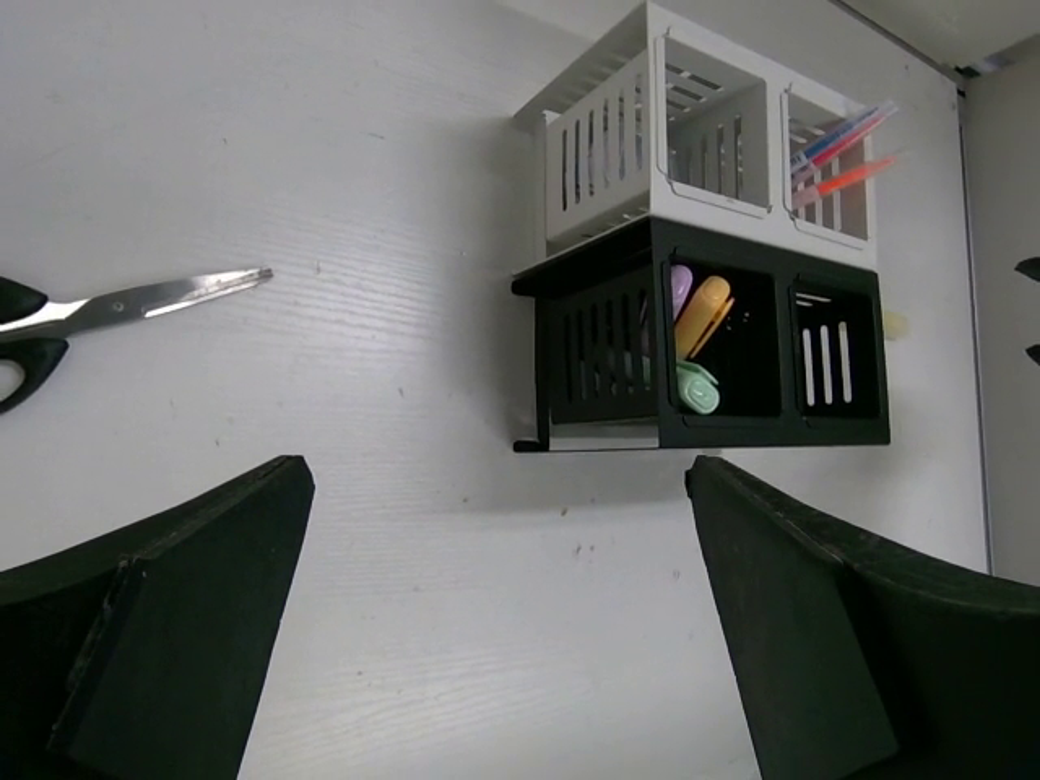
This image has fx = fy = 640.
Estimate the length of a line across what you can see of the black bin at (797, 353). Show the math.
Physical size: about 20.9 cm
Opposite edges: (534, 335), (880, 329)
Size in pixels = sqrt((880 - 534)^2 + (335 - 329)^2) = 346 px
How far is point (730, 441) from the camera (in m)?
0.308
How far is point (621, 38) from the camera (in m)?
0.325
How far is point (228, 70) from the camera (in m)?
0.323
